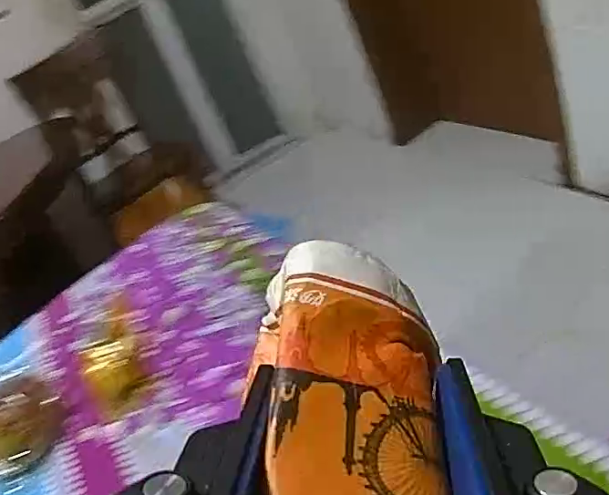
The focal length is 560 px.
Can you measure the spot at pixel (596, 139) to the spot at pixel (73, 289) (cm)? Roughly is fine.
approx 143cm

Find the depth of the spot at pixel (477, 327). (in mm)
Somewhere near 1377mm.

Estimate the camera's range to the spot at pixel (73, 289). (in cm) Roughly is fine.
The depth is 65cm.

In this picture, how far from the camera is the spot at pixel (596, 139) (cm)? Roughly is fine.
The spot at pixel (596, 139) sits about 146cm away.

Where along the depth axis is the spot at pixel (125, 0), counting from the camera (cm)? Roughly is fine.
The depth is 226cm.

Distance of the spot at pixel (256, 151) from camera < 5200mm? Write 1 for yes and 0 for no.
1

